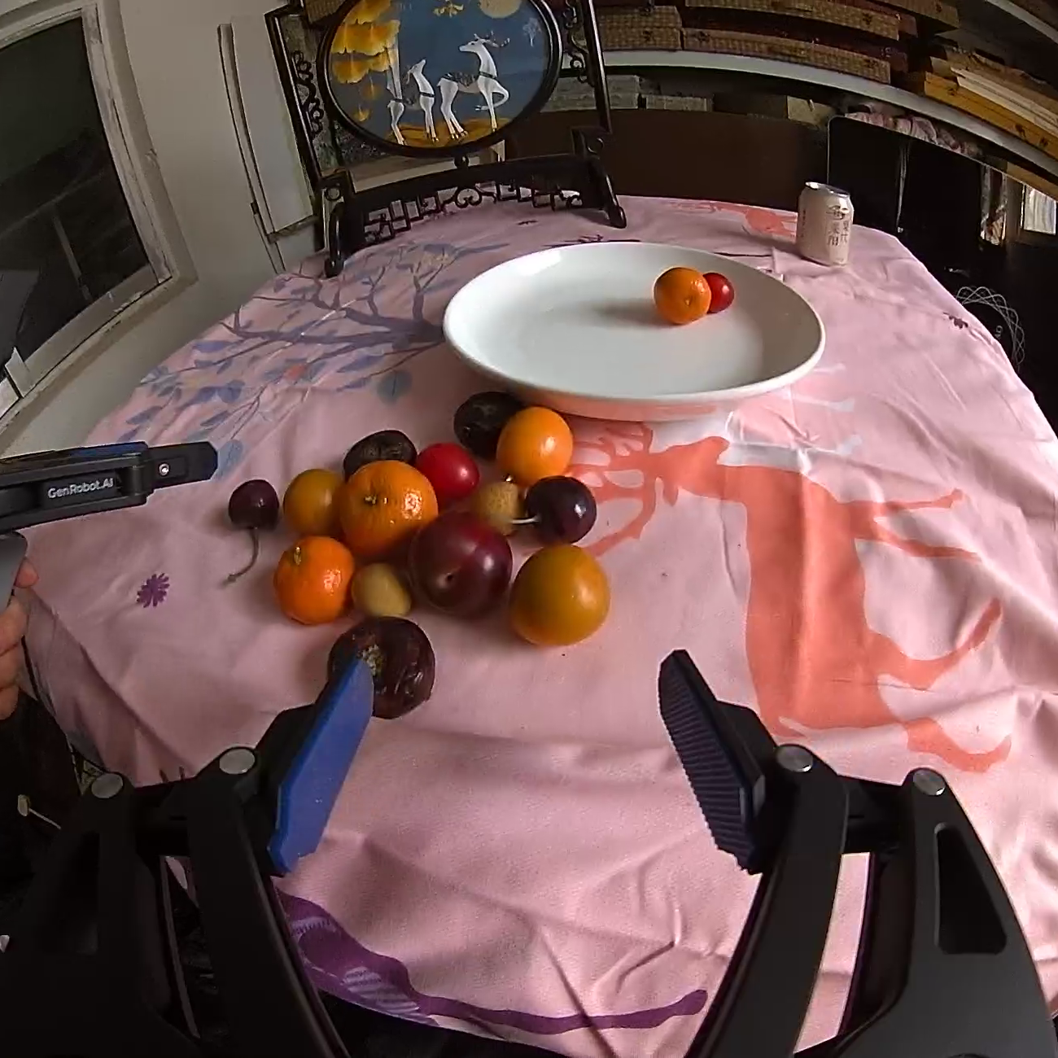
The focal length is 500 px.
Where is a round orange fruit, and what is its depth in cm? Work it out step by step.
Position in the image: (387, 501)
Opposite edges: (343, 534), (422, 474)
Apparent size = sqrt((422 - 343)^2 + (534 - 474)^2) = 99 px
Actual size ≈ 4.3 cm
Depth = focal length * actual size / apparent size = 500 * 4.3 / 99 = 21.7 cm
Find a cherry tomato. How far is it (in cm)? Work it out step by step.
Position in the image: (446, 465)
Opposite edges: (434, 445), (465, 498)
Apparent size = sqrt((465 - 434)^2 + (498 - 445)^2) = 61 px
Actual size ≈ 2.9 cm
Depth = focal length * actual size / apparent size = 500 * 2.9 / 61 = 23.8 cm
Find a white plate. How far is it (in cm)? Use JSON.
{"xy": [564, 325], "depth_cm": 34.1}
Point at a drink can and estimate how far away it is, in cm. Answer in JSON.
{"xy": [826, 211], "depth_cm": 37.3}
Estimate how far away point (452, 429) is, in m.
0.28
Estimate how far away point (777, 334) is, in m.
0.29
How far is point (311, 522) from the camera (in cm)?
21.8
